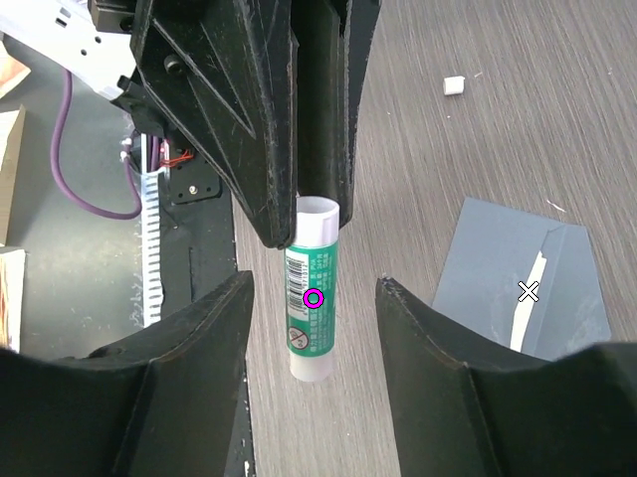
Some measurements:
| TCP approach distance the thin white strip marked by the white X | 5.5 in |
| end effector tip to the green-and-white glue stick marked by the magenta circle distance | 0.4 in |
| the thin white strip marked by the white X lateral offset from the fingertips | 8.8 in to the right |
